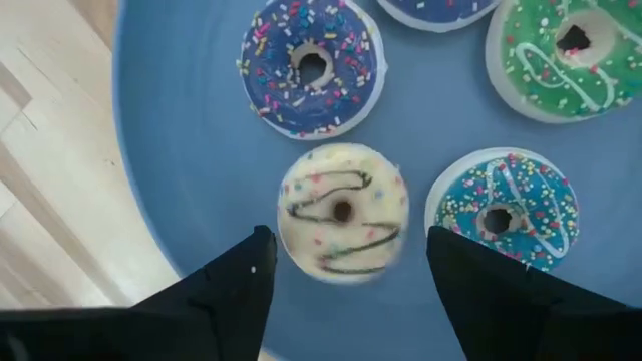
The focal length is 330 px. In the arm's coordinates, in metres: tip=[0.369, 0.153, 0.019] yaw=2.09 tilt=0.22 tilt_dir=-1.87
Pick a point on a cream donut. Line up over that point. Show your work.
Cream donut: pixel (341, 210)
Spot straight below the gripper: (353, 233)
Offset right in the picture ≈ -0.004 m
Offset up in the picture ≈ 0.008 m
Picture right, in the arm's axes = (cos(yaw), sin(yaw)) = (cos(2.09), sin(2.09)) = (-0.496, 0.868)
Picture up, in the arm's axes = (-sin(yaw), cos(yaw)) = (-0.868, -0.496)
Move = offset right × picture right + offset up × picture up = -0.004 × (-0.496, 0.868) + 0.008 × (-0.868, -0.496) = (-0.005, -0.007) m
Goal = tip + move = (0.369, 0.153) + (-0.005, -0.007) = (0.364, 0.146) m
Distance to move = √((-0.005)² + (-0.007)²) = 0.009 m
Lined up already (within 0.02 m)? 0.009 < 0.02, so yes
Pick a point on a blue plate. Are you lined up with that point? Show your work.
Blue plate: pixel (181, 150)
Spot straight below the gripper: (353, 233)
Offset right in the picture ≈ -0.063 m
Offset up in the picture ≈ 0.028 m
Picture right, in the arm's axes = (cos(yaw), sin(yaw)) = (cos(2.09), sin(2.09)) = (-0.496, 0.868)
Picture up, in the arm's axes = (-sin(yaw), cos(yaw)) = (-0.868, -0.496)
Move = offset right × picture right + offset up × picture up = -0.063 × (-0.496, 0.868) + 0.028 × (-0.868, -0.496) = (0.007, -0.069) m
Goal = tip + move = (0.369, 0.153) + (0.007, -0.069) = (0.376, 0.084) m
Distance to move = √(0.007² + (-0.069)²) = 0.069 m
Lined up (within 0.02 m)? 0.069 ≥ 0.02, so no
